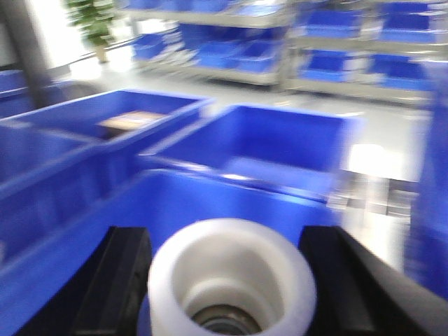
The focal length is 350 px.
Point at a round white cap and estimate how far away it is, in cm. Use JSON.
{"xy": [230, 273], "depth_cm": 11.3}
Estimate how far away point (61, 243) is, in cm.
40.7
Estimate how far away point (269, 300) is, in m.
0.107
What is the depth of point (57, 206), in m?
0.622
